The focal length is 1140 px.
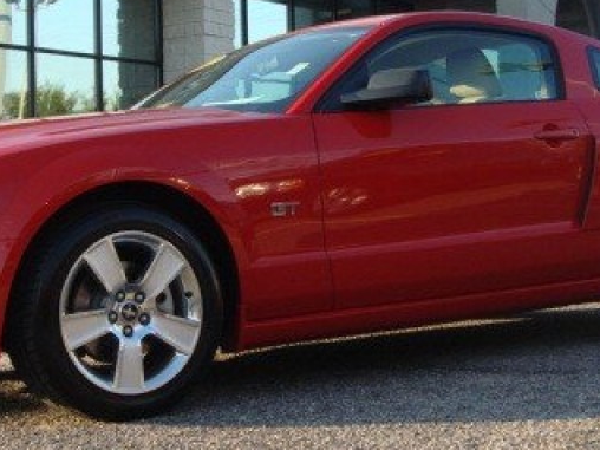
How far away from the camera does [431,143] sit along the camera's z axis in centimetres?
455

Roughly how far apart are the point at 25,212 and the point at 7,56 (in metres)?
13.2

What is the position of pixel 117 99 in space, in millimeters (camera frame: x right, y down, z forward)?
(-2870, -1968, 17844)

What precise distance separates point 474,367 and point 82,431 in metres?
1.75

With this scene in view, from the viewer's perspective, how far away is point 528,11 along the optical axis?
23.2m

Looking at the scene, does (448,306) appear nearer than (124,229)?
No

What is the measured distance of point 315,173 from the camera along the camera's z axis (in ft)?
13.9

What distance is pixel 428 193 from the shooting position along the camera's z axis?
178 inches

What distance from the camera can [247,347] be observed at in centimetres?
417

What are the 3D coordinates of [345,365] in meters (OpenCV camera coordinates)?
(0.19, 0.59, 4.89)

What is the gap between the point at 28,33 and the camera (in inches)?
652

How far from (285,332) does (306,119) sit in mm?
799

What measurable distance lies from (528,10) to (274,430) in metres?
20.7

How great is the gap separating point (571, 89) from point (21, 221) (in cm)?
273

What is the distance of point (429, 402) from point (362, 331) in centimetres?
54

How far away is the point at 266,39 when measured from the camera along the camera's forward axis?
17.9 ft

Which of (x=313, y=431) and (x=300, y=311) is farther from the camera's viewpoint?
(x=300, y=311)

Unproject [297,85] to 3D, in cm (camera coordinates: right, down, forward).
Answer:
(-1, -55, 448)

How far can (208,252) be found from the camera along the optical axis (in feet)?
13.6

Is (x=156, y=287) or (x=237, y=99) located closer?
(x=156, y=287)

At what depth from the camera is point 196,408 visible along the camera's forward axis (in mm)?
4015
